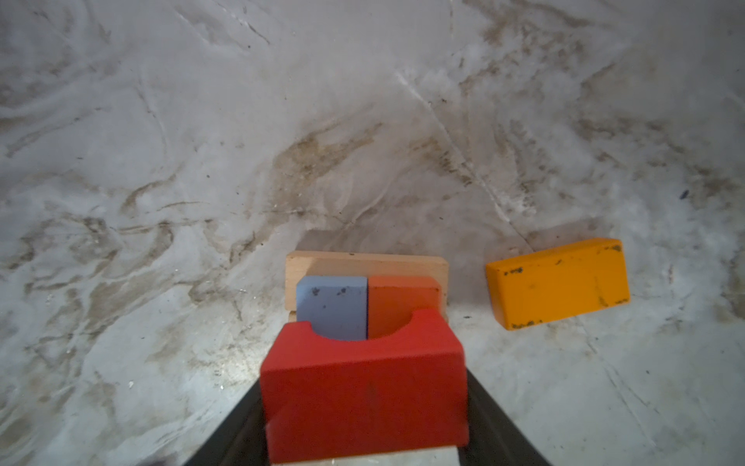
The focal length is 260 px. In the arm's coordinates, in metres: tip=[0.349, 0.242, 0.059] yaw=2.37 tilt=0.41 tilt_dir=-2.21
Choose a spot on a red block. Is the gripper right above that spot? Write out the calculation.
Red block: at (363, 383)
Where the gripper would land: (364, 380)
Error right in the picture ≈ 0.001 m
Error up in the picture ≈ 0.011 m
Picture right, in the arm's axes = (cos(yaw), sin(yaw)) = (cos(2.37), sin(2.37)) = (-0.717, 0.697)
Picture up, in the arm's axes = (-sin(yaw), cos(yaw)) = (-0.697, -0.717)
Move = error right × picture right + error up × picture up = 0.001 × (-0.717, 0.697) + 0.011 × (-0.697, -0.717) = (-0.008, -0.007) m
New position = tip + move = (0.349, 0.242) + (-0.008, -0.007) = (0.341, 0.235) m
Length of the move = √((-0.008)² + (-0.007)²) = 0.011 m
Lined up (within 0.02 m)? 0.011 < 0.02, so yes
